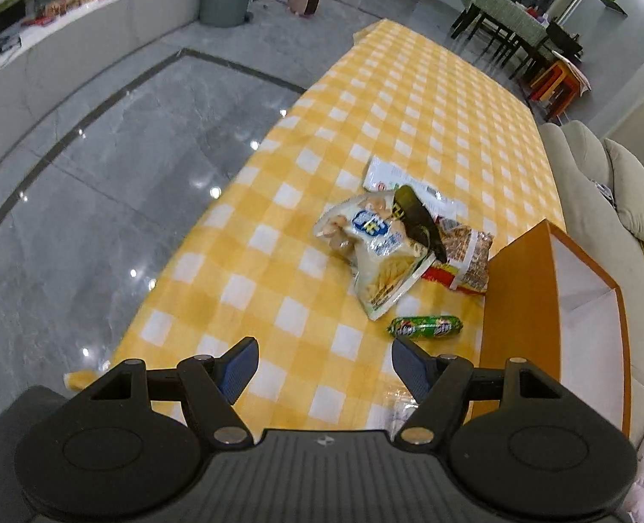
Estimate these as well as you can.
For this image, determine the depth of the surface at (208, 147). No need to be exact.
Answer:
87 centimetres
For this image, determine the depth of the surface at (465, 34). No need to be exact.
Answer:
275 centimetres
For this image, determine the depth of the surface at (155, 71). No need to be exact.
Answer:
97 centimetres
